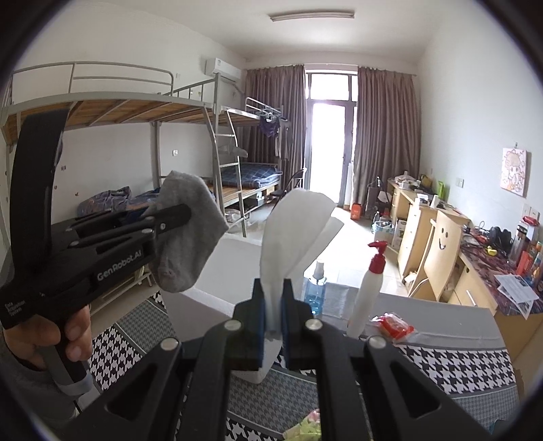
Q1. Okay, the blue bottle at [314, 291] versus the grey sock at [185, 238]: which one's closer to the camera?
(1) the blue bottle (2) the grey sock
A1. (2)

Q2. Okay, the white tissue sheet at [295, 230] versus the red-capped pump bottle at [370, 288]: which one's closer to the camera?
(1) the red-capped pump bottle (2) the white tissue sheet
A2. (2)

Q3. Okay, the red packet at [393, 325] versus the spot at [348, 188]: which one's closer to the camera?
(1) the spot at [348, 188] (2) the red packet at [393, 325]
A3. (2)

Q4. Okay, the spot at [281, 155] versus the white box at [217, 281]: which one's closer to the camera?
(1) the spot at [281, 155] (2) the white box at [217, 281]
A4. (2)

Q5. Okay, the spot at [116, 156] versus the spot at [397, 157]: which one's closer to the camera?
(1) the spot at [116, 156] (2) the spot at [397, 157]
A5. (1)

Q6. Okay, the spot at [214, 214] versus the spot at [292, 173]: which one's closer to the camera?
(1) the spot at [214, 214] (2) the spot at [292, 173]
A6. (1)

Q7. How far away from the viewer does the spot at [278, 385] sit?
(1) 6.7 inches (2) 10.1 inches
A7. (2)

